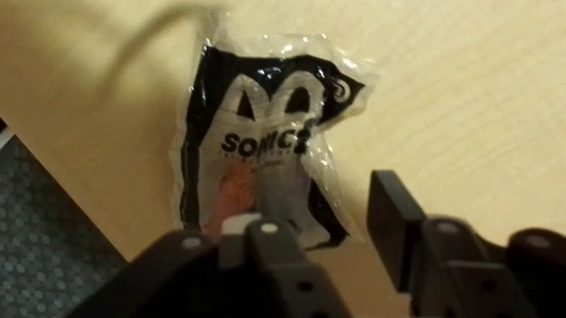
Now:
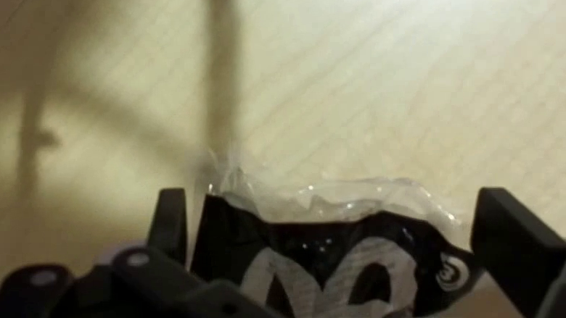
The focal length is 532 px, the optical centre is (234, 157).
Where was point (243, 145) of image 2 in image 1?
[225, 16]
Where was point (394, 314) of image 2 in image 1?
[310, 120]
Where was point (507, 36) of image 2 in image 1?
out of view
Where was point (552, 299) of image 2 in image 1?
on the gripper
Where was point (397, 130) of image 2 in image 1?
[323, 10]
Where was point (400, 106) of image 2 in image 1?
out of view
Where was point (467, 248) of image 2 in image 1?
[353, 79]
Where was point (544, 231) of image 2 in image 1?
on the gripper
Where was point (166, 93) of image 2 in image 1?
out of view
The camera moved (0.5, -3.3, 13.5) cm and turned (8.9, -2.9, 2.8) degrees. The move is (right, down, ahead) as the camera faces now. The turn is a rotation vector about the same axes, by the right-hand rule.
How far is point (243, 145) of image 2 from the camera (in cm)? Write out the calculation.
Same point in image 1: (225, 16)
Lens distortion: small
Corrected for the turn = (225, 16) rotated by (-8.9, 2.9, -2.8) degrees = (247, 102)
Parallax in y = 102 - 145 = -43 px
Pixels from centre = 102 - 157 = -55 px
Depth = (focal length · move down - pixels from centre · move ahead) / parallax = (532 · (-3.3) - (-55) · 13.5) / (-43) = (-1755.6 - (-742.5)) / (-43) = -1013.1 / (-43) = 23.6 cm
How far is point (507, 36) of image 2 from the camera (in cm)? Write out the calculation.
Same point in image 1: out of view, so can't triangulate
Depth by eye ≈ 20.9 cm
